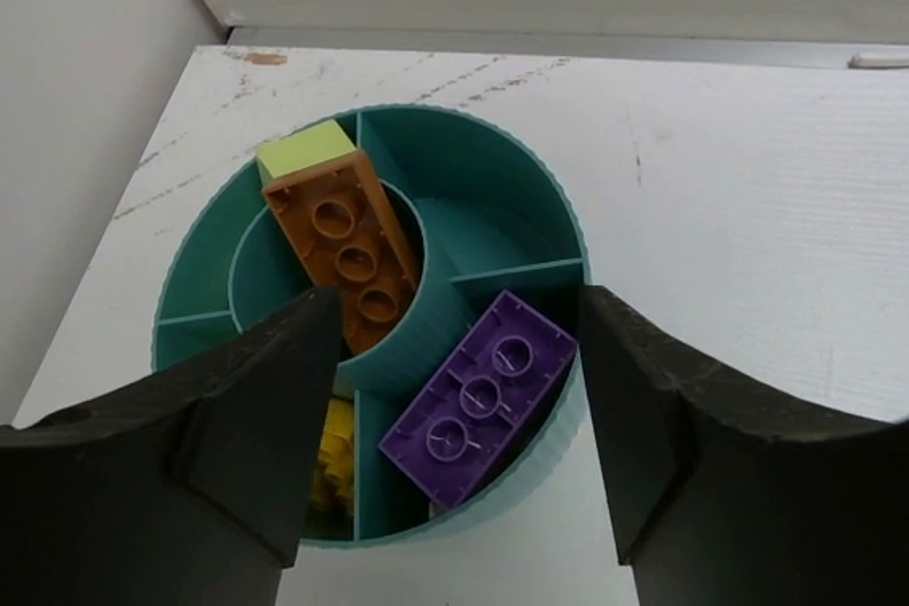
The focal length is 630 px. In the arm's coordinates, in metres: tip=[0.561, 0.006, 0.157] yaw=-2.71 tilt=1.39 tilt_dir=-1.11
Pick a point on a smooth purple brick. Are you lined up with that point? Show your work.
Smooth purple brick: at (483, 393)
Spot straight below the gripper: (493, 362)
Gap right in the picture ≈ -0.005 m
Gap up in the picture ≈ -0.008 m
Picture right, in the arm's axes = (cos(yaw), sin(yaw)) = (cos(-2.71), sin(-2.71)) = (-0.908, -0.418)
Picture up, in the arm's axes = (-sin(yaw), cos(yaw)) = (0.418, -0.908)
Move = gap right * picture right + gap up * picture up = -0.005 * (-0.908, -0.418) + (-0.008) * (0.418, -0.908) = (0.001, 0.009) m
Target = tip + move = (0.561, 0.006) + (0.001, 0.009) = (0.562, 0.015) m
Distance to move = sqrt(0.001^2 + 0.009^2) = 0.009 m
Lined up (within 0.02 m)? 0.009 < 0.02, so yes
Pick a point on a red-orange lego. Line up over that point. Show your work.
Red-orange lego: at (331, 206)
Spot straight below the gripper: (493, 362)
Gap right in the picture ≈ -0.041 m
Gap up in the picture ≈ 0.039 m
Picture right, in the arm's axes = (cos(yaw), sin(yaw)) = (cos(-2.71), sin(-2.71)) = (-0.908, -0.418)
Picture up, in the arm's axes = (-sin(yaw), cos(yaw)) = (0.418, -0.908)
Move = gap right * picture right + gap up * picture up = -0.041 * (-0.908, -0.418) + 0.039 * (0.418, -0.908) = (0.054, -0.018) m
Target = tip + move = (0.561, 0.006) + (0.054, -0.018) = (0.615, -0.012) m
Distance to move = sqrt(0.054^2 + (-0.018)^2) = 0.057 m
Lined up before moving (within 0.02 m)? 0.057 >= 0.02, so no
